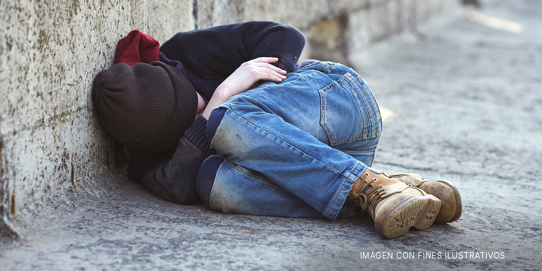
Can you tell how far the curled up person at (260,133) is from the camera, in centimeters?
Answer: 159.4 cm.
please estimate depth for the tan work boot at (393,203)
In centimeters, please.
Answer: 152.2 cm.
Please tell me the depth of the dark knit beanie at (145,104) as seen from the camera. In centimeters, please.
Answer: 162.2 cm.
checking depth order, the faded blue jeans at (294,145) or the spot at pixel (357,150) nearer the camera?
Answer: The faded blue jeans at (294,145).
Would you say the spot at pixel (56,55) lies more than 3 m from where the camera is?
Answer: Nope.
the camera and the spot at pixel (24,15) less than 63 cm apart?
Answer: Nope.
